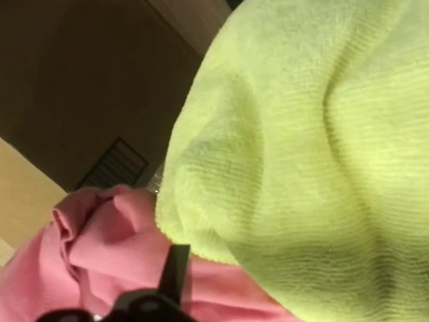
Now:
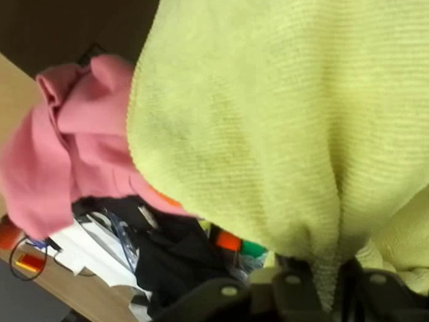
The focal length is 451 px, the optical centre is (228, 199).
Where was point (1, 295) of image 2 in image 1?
out of view
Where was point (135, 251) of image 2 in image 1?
hidden
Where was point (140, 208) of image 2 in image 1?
hidden
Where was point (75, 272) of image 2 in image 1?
out of view
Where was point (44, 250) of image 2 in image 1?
hidden
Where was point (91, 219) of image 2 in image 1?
hidden
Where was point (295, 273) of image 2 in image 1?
on the gripper
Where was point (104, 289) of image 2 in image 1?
out of view
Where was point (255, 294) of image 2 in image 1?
on the gripper
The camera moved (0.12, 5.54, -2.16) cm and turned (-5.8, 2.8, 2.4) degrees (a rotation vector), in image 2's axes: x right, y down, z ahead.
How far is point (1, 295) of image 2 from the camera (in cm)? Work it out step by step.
Match in image 1: out of view, so can't triangulate
Depth by eye ≈ 157.8 cm
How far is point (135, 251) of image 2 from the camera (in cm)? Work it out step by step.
Match in image 1: hidden, so can't triangulate
Depth by eye ≈ 103.8 cm
